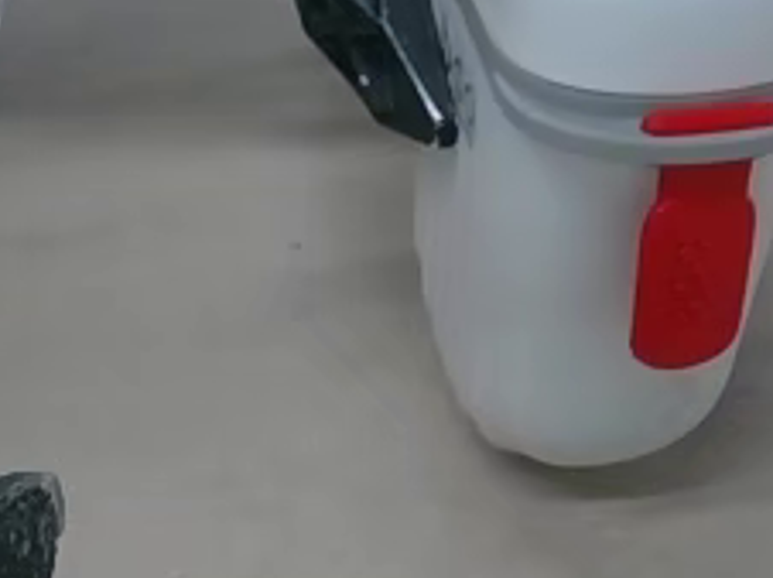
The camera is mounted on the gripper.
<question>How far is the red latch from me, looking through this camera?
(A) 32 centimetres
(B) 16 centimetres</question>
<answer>B</answer>
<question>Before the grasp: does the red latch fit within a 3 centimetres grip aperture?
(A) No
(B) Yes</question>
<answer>B</answer>
